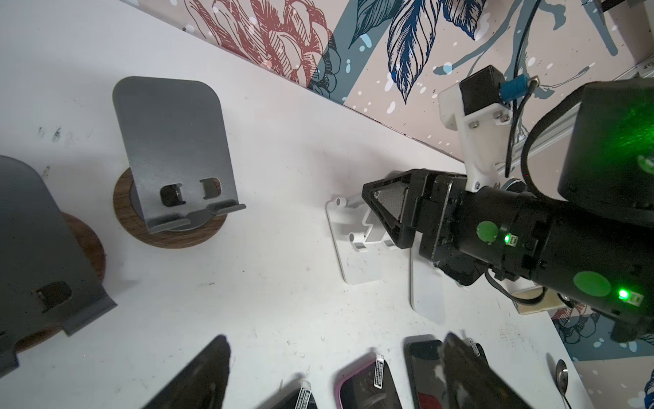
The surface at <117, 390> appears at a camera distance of 170 millimetres.
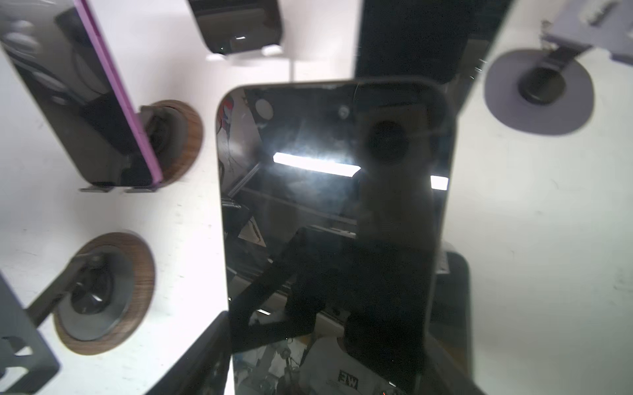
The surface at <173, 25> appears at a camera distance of 282 millimetres.
